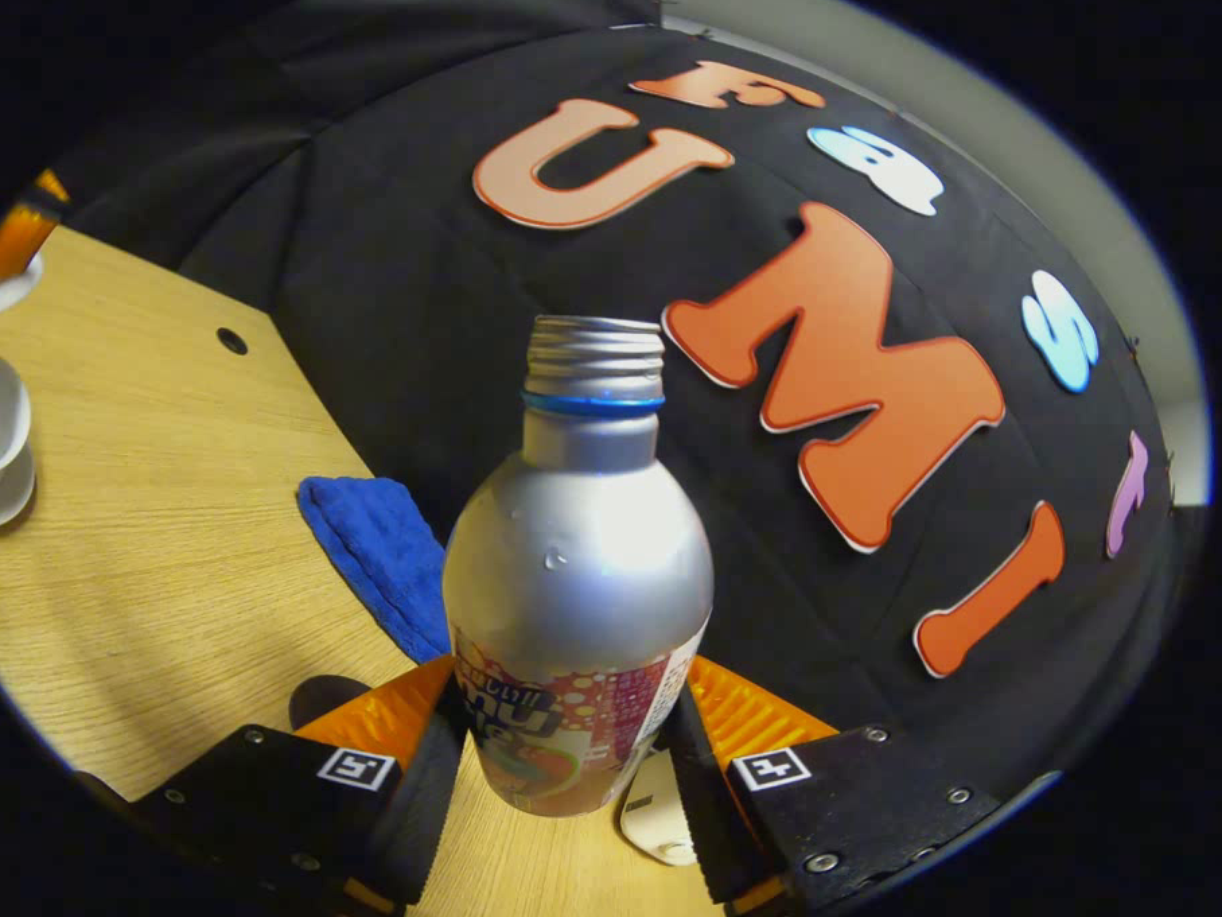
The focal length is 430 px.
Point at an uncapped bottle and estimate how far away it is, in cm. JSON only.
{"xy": [580, 578], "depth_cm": 7.6}
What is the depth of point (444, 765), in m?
0.084
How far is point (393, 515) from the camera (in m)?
0.404
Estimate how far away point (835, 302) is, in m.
0.380
